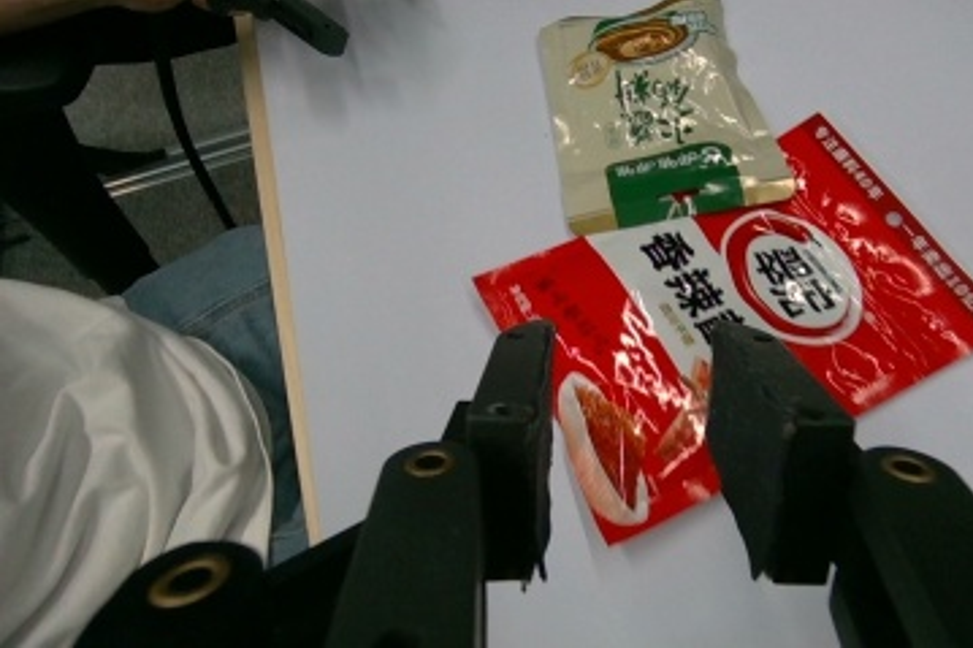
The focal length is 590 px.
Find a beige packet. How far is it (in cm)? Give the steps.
Pixel: (657, 112)
Edges: (554, 129), (749, 94)
Span in pixels = √((749 - 554)² + (129 - 94)²) = 198 px
True span ≈ 12.4 cm
Depth = focal length × true span / span in pixels = 590 × 12.4 / 198 = 36.9 cm
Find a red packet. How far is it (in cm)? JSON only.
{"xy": [814, 288], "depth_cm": 31.3}
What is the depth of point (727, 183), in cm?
33.4
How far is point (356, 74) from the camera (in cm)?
41.1
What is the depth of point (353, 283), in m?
0.338
